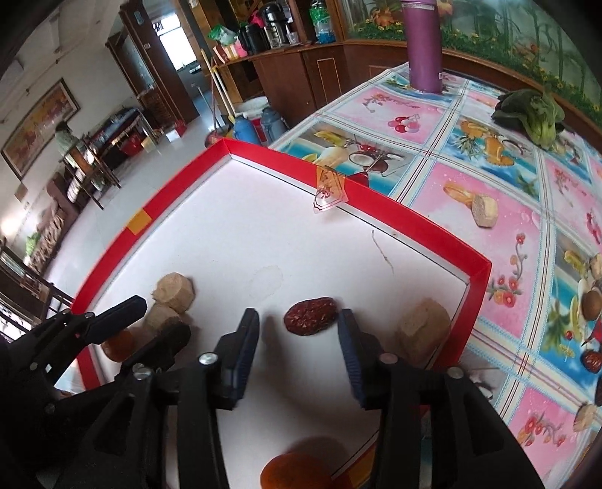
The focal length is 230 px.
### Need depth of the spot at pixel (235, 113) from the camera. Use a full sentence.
The spot at pixel (235, 113) sits 159.2 centimeters from the camera.

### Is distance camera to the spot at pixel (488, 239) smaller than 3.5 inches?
Nope

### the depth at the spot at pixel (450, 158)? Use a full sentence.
Along the camera's viewing axis, the spot at pixel (450, 158) is 18.2 centimeters out.

